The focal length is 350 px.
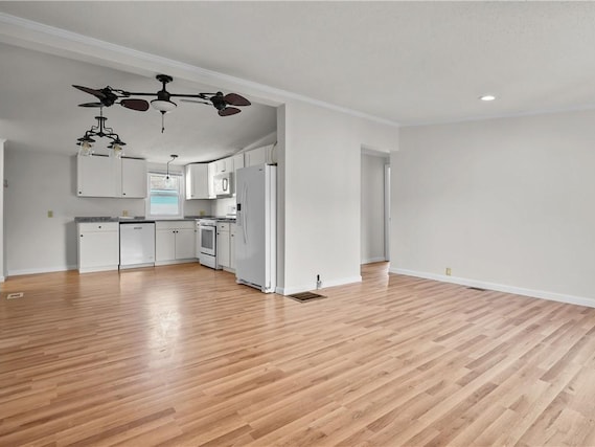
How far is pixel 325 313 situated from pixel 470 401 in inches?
74.9

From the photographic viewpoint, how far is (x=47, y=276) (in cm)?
624

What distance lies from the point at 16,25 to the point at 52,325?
8.78 ft

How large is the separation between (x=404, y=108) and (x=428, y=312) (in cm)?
289

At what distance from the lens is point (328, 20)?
2.69 meters

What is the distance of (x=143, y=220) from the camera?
727 centimetres

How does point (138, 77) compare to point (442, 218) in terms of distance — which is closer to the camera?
point (138, 77)

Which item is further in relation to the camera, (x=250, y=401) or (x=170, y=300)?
(x=170, y=300)

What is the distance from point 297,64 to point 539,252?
3981mm

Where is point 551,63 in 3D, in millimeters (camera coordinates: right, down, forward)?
(2421, -1523, 3296)

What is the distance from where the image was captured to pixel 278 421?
187cm

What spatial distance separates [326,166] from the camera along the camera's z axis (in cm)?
503

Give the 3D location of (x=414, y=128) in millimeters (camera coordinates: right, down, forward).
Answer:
(2027, -1645, 6009)

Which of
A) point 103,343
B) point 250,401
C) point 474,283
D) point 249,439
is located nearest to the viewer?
point 249,439

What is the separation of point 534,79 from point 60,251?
26.8 feet

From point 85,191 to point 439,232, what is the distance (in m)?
6.73

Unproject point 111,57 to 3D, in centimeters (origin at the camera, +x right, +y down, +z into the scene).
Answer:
(-166, -148, 313)

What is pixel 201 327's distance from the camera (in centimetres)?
342

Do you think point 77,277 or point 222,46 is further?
point 77,277

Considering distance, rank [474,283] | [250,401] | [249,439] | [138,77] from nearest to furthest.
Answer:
[249,439] → [250,401] → [138,77] → [474,283]

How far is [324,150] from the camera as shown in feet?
16.3

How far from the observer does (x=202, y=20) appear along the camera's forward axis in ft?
8.88

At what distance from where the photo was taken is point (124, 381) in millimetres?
2325
